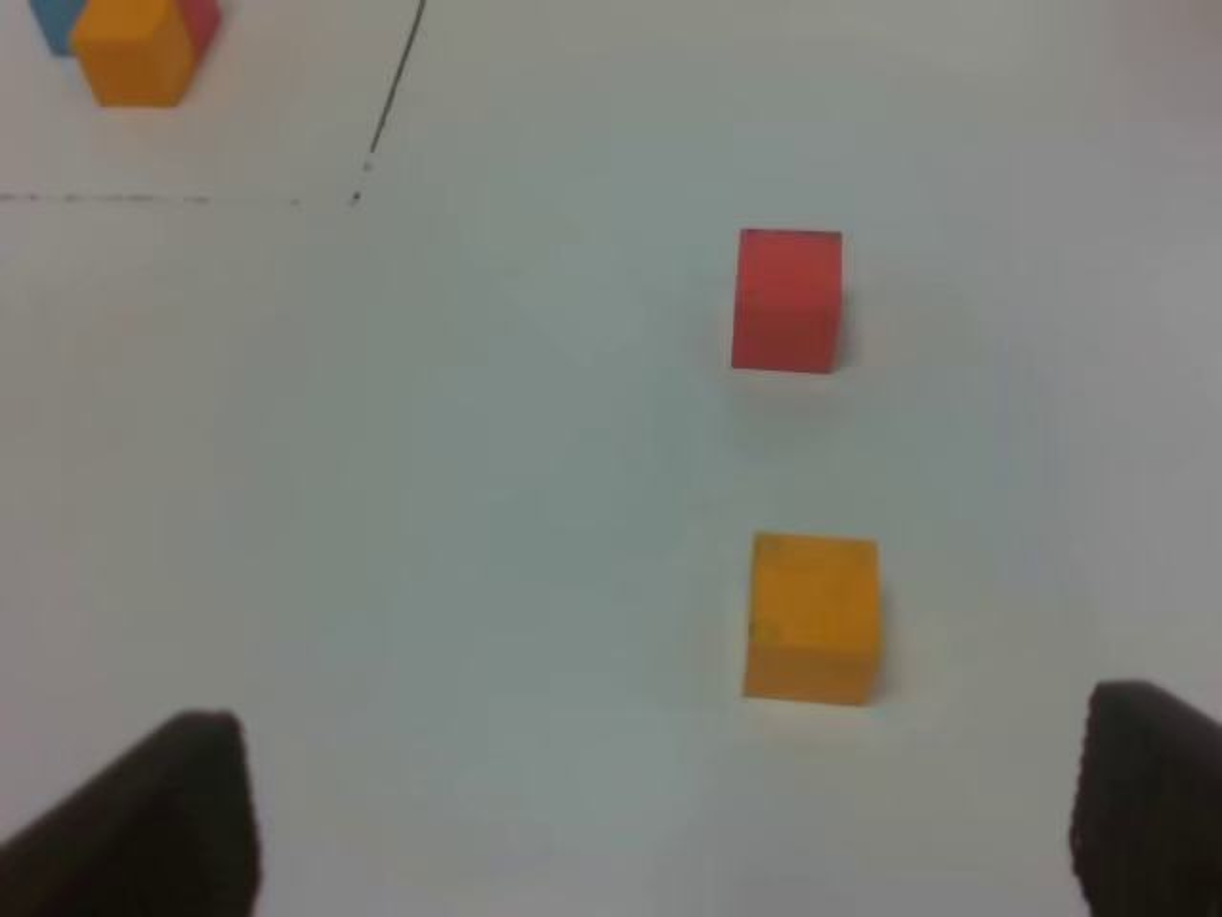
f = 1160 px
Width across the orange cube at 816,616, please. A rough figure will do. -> 40 mm
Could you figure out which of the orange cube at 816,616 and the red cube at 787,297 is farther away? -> the red cube
